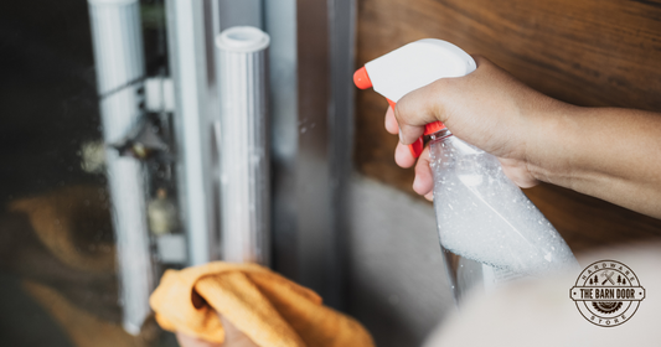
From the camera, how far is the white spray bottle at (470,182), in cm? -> 55.3 centimeters.
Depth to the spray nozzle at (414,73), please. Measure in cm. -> 52.6 centimeters.
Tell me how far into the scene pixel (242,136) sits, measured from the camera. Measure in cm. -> 68.8 centimeters.
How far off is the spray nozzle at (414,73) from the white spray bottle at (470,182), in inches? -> 4.0 inches.
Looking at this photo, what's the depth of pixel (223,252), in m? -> 0.766 meters.
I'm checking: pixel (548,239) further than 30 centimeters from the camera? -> Yes.
